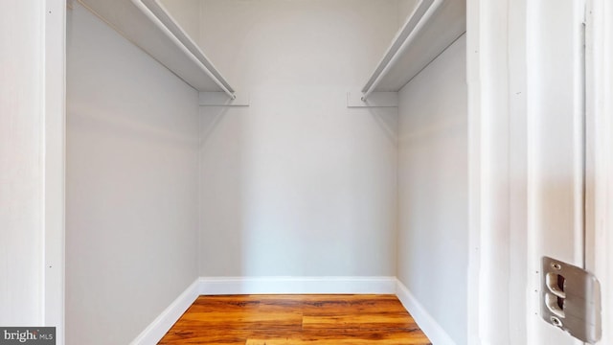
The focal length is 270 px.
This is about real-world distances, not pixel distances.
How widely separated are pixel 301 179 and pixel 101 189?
1322 mm

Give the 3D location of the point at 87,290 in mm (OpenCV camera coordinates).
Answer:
(-887, 479, 1085)

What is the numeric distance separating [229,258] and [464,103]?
6.32ft

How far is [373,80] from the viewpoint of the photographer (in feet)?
6.02

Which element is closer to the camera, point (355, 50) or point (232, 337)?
point (232, 337)

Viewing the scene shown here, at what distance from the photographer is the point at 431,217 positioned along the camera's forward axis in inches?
63.5

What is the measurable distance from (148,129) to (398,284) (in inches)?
80.8

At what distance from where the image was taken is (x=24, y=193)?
1.75 ft

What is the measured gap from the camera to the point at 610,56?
0.90 ft

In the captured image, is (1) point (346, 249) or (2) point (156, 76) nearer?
(2) point (156, 76)

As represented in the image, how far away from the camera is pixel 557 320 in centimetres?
30

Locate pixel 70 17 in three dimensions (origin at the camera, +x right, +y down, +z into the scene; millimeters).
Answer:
(-878, -575, 995)

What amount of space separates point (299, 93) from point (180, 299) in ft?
5.72

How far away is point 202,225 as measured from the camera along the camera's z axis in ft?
7.09

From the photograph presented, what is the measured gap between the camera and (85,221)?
1070 mm

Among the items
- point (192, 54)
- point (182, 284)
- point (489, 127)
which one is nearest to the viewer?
point (489, 127)

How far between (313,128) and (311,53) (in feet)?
2.00

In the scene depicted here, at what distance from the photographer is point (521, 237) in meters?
0.34

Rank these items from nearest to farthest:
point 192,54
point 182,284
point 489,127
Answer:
point 489,127 → point 192,54 → point 182,284

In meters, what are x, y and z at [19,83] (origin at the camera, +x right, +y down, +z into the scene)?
(-0.57, -0.18, 0.53)

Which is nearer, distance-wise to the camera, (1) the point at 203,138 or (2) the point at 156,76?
(2) the point at 156,76

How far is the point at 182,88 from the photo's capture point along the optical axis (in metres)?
1.88

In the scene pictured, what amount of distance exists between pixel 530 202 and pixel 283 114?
195 centimetres
